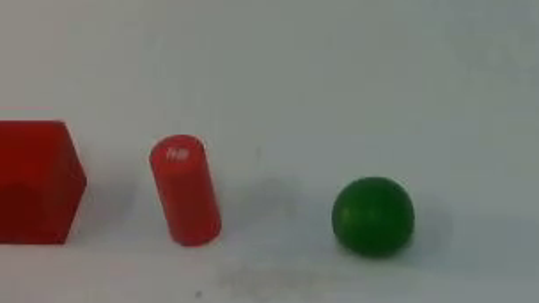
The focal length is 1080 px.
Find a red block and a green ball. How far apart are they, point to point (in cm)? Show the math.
Red block: at (18, 179), depth ≈ 56.5 cm
Green ball: at (373, 213), depth ≈ 56.4 cm
Gap in the image plane ≈ 18.5 cm
Depth gap = 56.5 - 56.4 = 0.1 cm
Distance = sqrt(gap in the image plane^2 + depth gap^2) = sqrt(18.5^2 + 0.1^2) = 18.5 cm
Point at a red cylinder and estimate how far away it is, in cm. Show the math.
Pixel: (179, 165)
Edge pixels: (160, 197), (212, 184)
Span in pixels = sqrt((212 - 160)^2 + (197 - 184)^2) = 54 px
Physical span ≈ 2.7 cm
Distance from the camera = focal length * physical span / span in pixels = 1080 * 2.7 / 54 = 54.0 cm
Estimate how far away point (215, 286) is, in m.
0.578
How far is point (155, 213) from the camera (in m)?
0.615
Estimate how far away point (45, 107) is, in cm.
67.9
